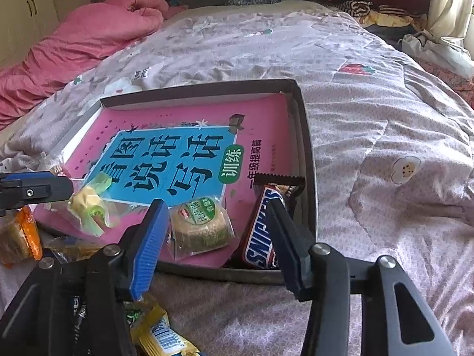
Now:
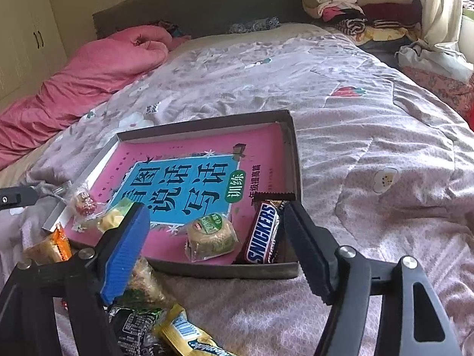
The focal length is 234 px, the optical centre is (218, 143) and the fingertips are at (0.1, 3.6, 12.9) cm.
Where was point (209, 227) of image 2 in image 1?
[198, 216]
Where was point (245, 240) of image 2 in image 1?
[243, 234]
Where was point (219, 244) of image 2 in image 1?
[210, 238]
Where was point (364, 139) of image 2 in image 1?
[379, 120]
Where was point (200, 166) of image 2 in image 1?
[190, 138]
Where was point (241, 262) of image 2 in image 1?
[239, 265]
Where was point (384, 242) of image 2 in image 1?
[401, 241]
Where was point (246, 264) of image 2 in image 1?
[246, 269]
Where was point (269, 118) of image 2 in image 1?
[272, 88]
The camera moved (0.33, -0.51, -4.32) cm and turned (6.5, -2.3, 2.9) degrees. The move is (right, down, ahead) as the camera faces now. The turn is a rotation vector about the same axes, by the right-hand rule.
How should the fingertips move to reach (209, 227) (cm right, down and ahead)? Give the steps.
Same point in image 1: (198, 216)
Lens distortion: too large to triangulate
Depth by eye ≈ 18.9 cm
Right of the camera ≈ -0.8 cm
Down from the camera ≈ 7.1 cm
From the fingertips = (right, down, depth) − fingertips = (-0.8, 7.1, 18.9) − (0.1, 3.6, 12.9) = (-0.9, 3.5, 6.0) cm
Would closing now pinch that exact spot? no
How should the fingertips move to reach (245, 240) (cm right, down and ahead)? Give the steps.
Same point in image 1: (243, 234)
Lens distortion: too large to triangulate
Depth by eye ≈ 18.1 cm
Right of the camera ≈ 2.3 cm
Down from the camera ≈ 8.0 cm
From the fingertips = (right, down, depth) − fingertips = (2.3, 8.0, 18.1) − (0.1, 3.6, 12.9) = (2.2, 4.4, 5.2) cm
Would closing now pinch that exact spot? no
